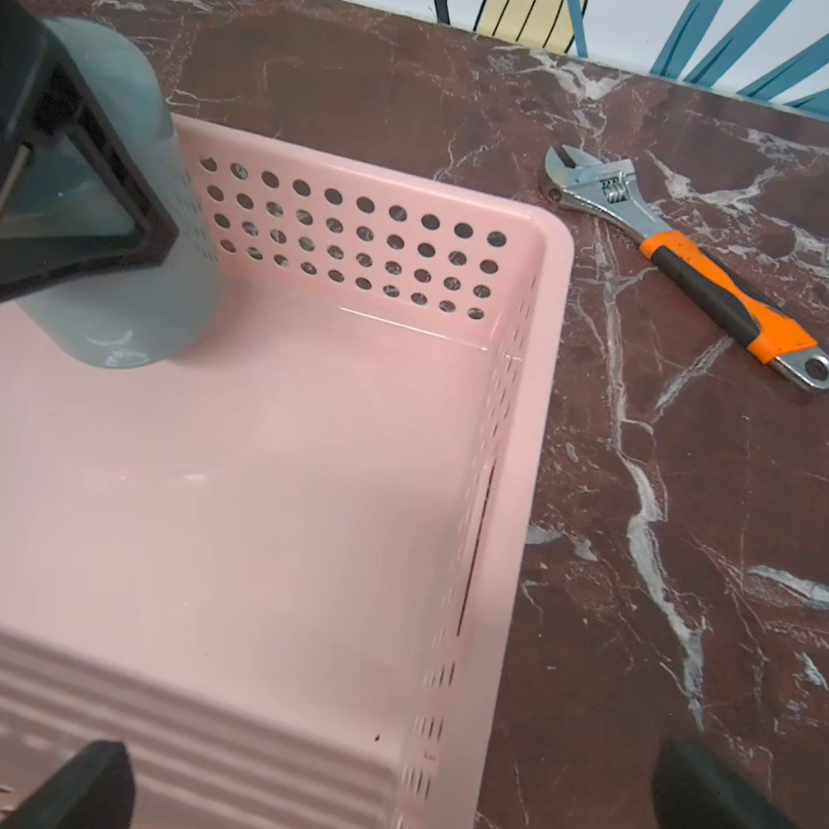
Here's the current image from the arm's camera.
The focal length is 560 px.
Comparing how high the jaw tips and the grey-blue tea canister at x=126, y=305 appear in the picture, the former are lower.
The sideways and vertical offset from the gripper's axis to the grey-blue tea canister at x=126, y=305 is 10.2 centimeters to the left and 4.0 centimeters up.
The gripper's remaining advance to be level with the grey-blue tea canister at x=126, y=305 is 14.8 centimeters.
